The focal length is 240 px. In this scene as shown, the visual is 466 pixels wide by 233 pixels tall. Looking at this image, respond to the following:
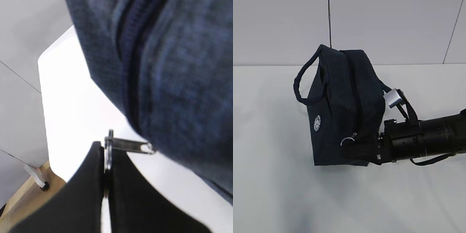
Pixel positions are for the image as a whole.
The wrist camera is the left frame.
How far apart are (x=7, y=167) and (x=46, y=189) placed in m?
0.27

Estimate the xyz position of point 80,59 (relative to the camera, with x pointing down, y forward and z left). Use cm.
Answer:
(-11.3, 47.0, 7.1)

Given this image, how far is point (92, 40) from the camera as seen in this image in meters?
0.09

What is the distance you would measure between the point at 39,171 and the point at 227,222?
1516mm

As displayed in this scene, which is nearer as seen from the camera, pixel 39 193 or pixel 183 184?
pixel 183 184

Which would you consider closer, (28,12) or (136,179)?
(136,179)

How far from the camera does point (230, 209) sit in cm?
17.8

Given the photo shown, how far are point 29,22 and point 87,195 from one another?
3.497 feet

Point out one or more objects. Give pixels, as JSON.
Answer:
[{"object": "lunch bag", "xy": [184, 72]}]

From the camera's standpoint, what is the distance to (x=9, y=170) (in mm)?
1473

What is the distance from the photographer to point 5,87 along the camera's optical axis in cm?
114.0

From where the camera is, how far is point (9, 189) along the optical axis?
156.9cm

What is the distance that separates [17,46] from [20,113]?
1.230ft

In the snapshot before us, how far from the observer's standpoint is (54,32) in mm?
1045

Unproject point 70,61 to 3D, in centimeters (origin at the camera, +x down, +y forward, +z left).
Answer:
(-11.5, 49.5, 9.8)

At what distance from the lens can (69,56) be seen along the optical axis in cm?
51.3

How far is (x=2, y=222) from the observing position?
1555mm

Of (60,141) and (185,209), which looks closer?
(185,209)
